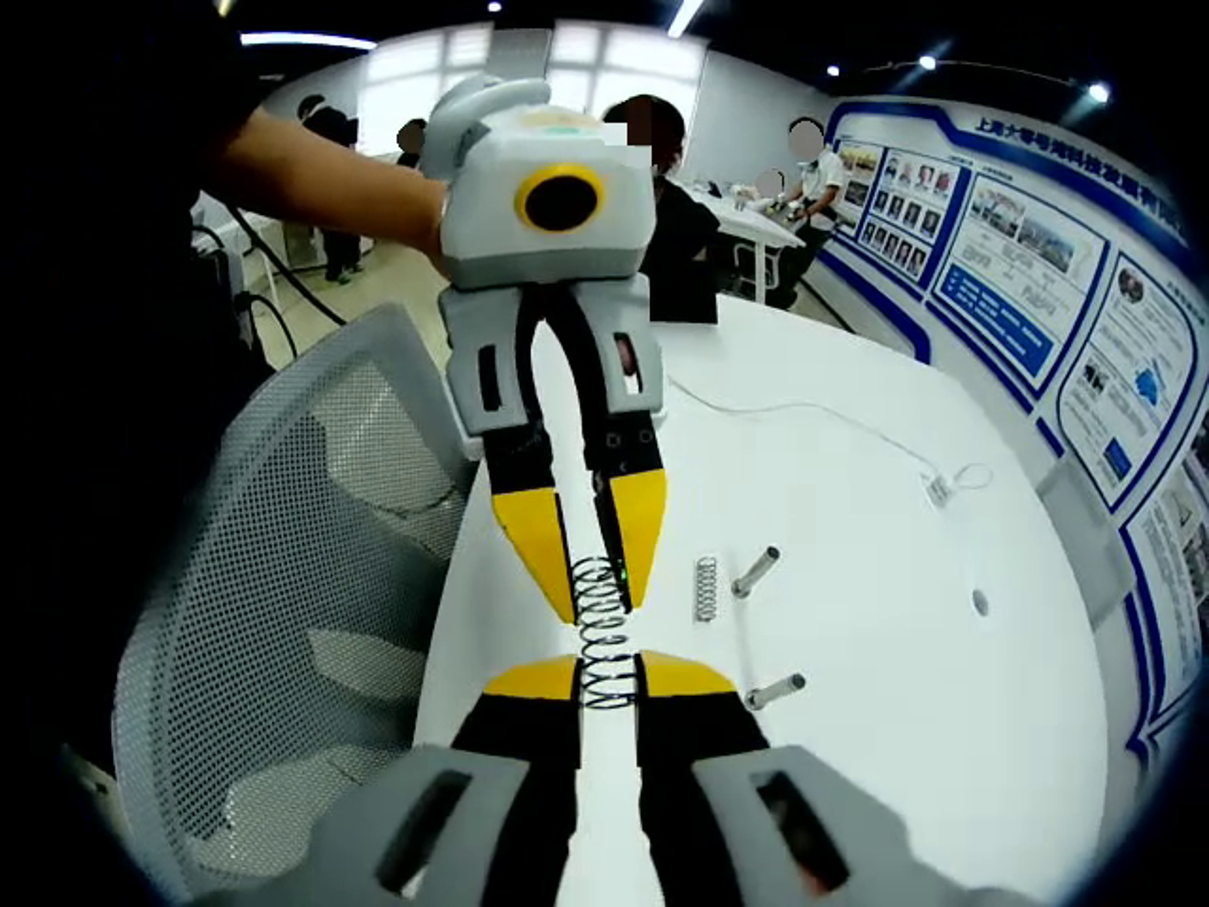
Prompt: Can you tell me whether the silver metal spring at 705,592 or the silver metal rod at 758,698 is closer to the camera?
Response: the silver metal rod

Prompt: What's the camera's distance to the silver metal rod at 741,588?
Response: approx. 294 millimeters

